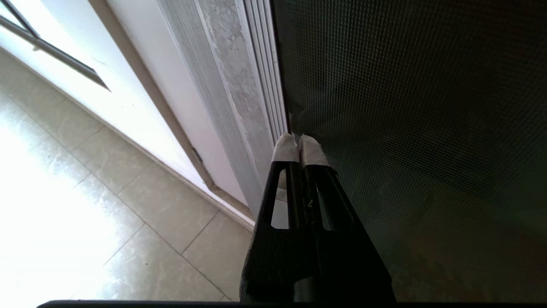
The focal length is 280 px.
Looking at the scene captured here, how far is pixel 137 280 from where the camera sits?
131.3 centimetres

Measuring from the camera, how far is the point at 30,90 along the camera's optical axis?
2.384 meters

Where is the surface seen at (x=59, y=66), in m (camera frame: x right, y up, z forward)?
(-1.281, 0.528, 1.631)

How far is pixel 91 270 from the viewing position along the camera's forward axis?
1373mm

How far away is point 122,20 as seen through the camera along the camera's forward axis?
2.193ft

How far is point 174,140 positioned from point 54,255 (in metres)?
1.048

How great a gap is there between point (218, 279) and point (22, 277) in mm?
1034

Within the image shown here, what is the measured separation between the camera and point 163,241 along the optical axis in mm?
1413

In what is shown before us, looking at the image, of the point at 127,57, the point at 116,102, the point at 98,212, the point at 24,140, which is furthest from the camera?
the point at 24,140

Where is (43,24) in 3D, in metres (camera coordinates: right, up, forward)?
(-1.141, 0.649, 1.351)

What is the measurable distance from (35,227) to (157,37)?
1610 millimetres

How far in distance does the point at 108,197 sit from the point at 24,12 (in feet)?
3.505

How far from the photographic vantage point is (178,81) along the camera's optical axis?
72.4cm

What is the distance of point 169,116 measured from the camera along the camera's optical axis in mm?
957

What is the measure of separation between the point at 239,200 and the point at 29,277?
3.869 feet

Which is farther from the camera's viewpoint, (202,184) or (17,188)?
(17,188)

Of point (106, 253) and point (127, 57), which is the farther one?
point (106, 253)

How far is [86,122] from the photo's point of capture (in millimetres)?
2037

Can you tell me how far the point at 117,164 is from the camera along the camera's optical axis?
5.752ft

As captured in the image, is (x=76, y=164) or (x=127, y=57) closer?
(x=127, y=57)

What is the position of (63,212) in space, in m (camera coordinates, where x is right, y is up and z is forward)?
(-1.234, -0.335, 1.604)

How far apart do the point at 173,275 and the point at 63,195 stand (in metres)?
0.948

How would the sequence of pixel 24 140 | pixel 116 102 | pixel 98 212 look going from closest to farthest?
pixel 116 102 < pixel 98 212 < pixel 24 140
